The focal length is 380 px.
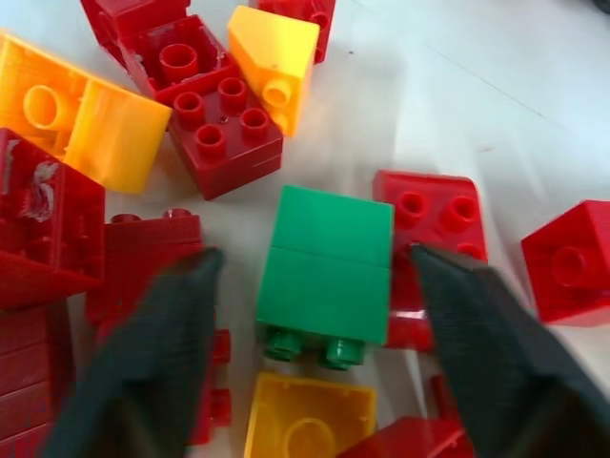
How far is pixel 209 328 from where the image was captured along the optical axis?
82mm

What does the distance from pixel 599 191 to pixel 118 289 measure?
6.96 inches

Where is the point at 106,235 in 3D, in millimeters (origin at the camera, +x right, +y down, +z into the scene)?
(-56, 2, 108)

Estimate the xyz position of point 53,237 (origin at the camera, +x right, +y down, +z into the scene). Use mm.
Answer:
(-57, 2, 86)

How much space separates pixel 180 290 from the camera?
74mm

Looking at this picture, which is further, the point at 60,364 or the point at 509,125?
the point at 509,125

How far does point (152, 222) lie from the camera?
0.365 ft

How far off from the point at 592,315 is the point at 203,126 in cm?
13.1

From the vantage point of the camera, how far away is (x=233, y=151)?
0.397 ft

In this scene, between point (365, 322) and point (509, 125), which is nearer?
point (365, 322)

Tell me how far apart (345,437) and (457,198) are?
0.245 feet

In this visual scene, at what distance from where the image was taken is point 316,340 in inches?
3.87

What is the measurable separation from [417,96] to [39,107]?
0.458 feet

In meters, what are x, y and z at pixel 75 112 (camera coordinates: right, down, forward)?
(-0.067, -0.035, 0.111)

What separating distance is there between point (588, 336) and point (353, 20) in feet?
0.533

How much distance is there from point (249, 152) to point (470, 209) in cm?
7.2

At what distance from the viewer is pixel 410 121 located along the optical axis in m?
0.155

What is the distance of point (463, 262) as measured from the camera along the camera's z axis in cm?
8.3

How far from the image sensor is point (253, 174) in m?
0.134

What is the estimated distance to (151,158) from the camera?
4.67 inches

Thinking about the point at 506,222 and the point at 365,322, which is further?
the point at 506,222
